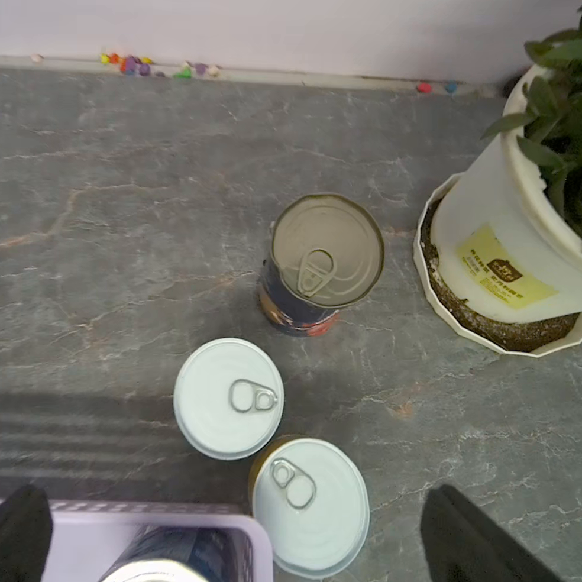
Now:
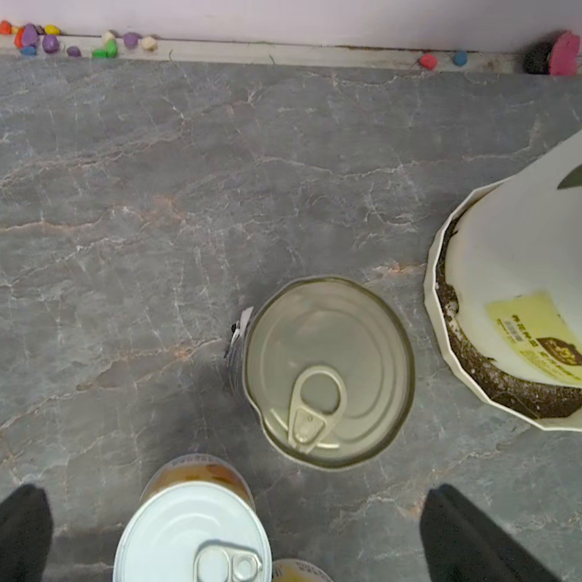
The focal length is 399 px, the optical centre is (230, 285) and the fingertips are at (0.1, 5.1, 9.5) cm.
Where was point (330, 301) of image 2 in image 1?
[330, 210]
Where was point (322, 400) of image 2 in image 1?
[321, 265]
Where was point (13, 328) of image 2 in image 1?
[107, 253]
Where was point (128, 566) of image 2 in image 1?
[185, 390]
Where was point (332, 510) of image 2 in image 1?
[333, 403]
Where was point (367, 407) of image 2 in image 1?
[351, 273]
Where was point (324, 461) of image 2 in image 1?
[321, 304]
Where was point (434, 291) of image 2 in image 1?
[420, 248]
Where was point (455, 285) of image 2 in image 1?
[436, 244]
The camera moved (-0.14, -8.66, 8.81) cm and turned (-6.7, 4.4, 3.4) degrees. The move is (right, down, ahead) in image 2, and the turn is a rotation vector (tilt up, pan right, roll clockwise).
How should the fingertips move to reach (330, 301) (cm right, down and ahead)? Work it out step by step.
Same point in image 1: (330, 210)
Lens distortion: small
Without the rotation = (330, 210) rotated by (6.7, -4.4, -3.4) degrees = (294, 157)
Parallax in y = 157 - 301 = -144 px
Pixels from centre = 157 - 285 = -128 px
Depth = (focal length × move down - pixels from centre × move ahead) / parallax = (399 × (-8.66) - (-128) × 8.81) / (-144) = (-3455.34 - (-1127.68)) / (-144) = -2327.66 / (-144) = 16.2 cm
Right of the camera = (x - centre x) × depth / focal length = (330 - 230) × 16.2 / 399 = 4.1 cm
Down from the camera = (y - centre y) × depth / focal length = (301 - 285) × 16.2 / 399 = 0.6 cm
From the fingertips = (right, down, depth) - fingertips = (4.1, 0.6, 16.2) - (0.1, 5.1, 9.5) = (4.0, -4.5, 6.7) cm
Between the fingers? no
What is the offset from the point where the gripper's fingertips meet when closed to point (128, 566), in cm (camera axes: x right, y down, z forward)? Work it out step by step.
Same point in image 1: (185, 390)
Lens distortion: small
Without the rotation = (185, 390) rotated by (6.7, -4.4, -3.4) degrees = (160, 346)
Parallax in y = 346 - 566 = -220 px
Pixels from centre = 346 - 285 = 61 px
Depth = (focal length × move down - pixels from centre × move ahead) / parallax = (399 × (-8.66) - 61 × 8.81) / (-220) = (-3455.34 - 537.41) / (-220) = -3992.75 / (-220) = 18.1 cm
Right of the camera ≈ -4.7 cm
Down from the camera ≈ 11.9 cm
From the fingertips = (right, down, depth) - fingertips = (-4.7, 11.9, 18.1) - (0.1, 5.1, 9.5) = (-4.8, 6.8, 8.6) cm
Between the fingers? no
